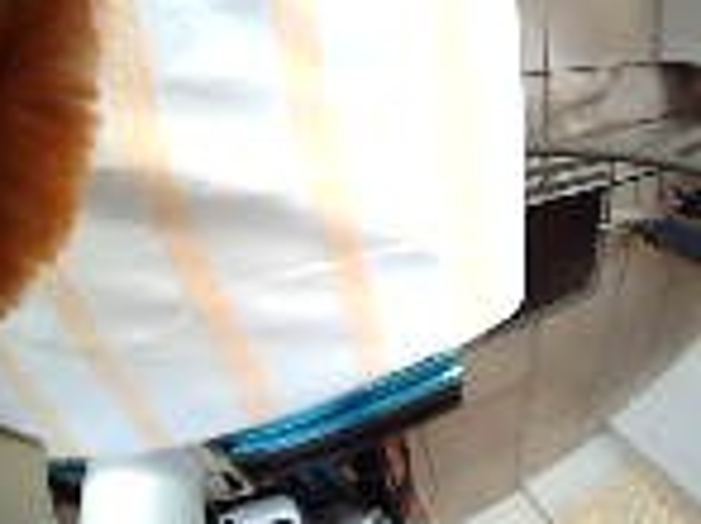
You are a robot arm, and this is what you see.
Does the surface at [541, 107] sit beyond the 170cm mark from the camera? No
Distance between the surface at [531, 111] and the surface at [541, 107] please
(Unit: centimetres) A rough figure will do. 4
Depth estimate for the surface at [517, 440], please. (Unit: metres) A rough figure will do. 1.87
